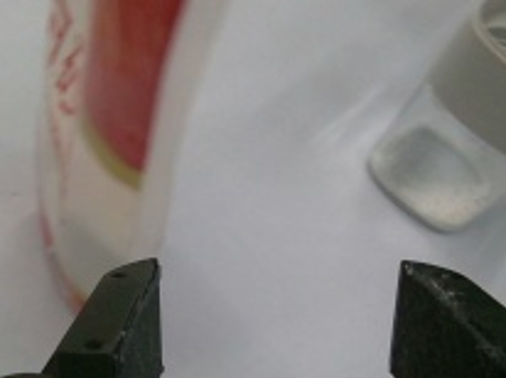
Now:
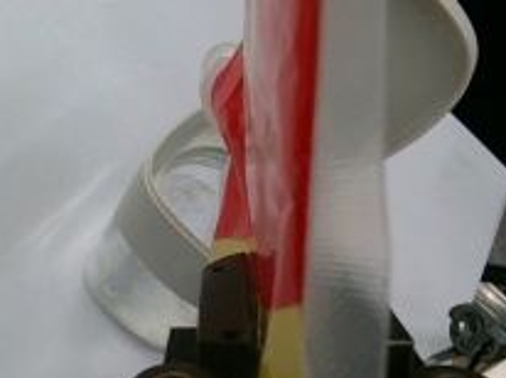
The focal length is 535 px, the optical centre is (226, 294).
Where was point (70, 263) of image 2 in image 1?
[354, 157]
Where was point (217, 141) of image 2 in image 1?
out of view
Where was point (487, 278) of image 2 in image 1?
out of view
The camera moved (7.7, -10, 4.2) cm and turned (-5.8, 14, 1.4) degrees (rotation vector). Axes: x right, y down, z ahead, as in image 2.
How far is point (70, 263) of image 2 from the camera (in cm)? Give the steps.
Match in image 1: (354, 157)
Lens distortion: small
Without the rotation = (354, 157) rotated by (5.8, -14, -1.4) degrees = (219, 100)
Parallax in y = 100 - 263 = -163 px
Pixels from centre = 100 - 294 = -194 px
Depth = (focal length * move down - pixels from centre * move ahead) / parallax = (535 * (-10) - (-194) * 4.2) / (-163) = (-5350 - (-814.8)) / (-163) = -4535.2 / (-163) = 27.8 cm
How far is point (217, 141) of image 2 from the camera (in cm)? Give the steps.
Match in image 1: out of view, so can't triangulate
Depth by eye: about 23.8 cm
